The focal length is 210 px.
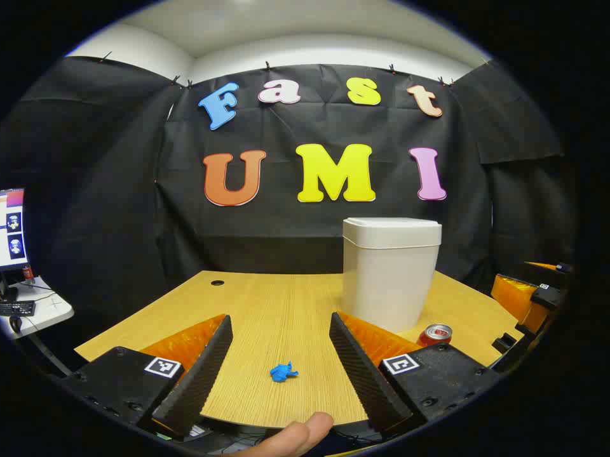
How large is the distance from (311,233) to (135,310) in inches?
34.04

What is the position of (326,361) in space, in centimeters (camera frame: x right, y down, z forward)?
(4.6, 26.9, 29.0)

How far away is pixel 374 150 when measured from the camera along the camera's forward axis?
2.785 feet

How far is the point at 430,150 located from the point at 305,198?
706 mm

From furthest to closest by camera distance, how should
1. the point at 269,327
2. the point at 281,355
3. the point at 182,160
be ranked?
the point at 182,160 → the point at 269,327 → the point at 281,355

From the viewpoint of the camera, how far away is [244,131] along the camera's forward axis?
2.719ft

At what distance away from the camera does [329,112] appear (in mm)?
854

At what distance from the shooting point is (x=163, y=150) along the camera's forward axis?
29.92 inches

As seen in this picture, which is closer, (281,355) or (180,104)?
(281,355)

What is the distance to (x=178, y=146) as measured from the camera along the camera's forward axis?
77.7cm

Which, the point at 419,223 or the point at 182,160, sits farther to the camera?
the point at 182,160

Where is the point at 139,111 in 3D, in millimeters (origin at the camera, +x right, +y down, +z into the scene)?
(-773, -668, 567)

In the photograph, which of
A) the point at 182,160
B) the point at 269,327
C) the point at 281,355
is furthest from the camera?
the point at 182,160

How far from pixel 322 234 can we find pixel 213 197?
0.50 meters

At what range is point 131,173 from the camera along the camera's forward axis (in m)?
0.60

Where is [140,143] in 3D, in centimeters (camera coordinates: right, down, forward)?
(-74.5, -46.6, 62.6)

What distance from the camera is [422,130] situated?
0.83m

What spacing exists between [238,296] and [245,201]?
17.40 inches

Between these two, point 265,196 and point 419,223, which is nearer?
point 419,223

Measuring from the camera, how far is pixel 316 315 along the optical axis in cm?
47.2

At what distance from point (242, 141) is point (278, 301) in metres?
0.78

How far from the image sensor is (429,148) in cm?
81.7

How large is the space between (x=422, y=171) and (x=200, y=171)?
1022mm
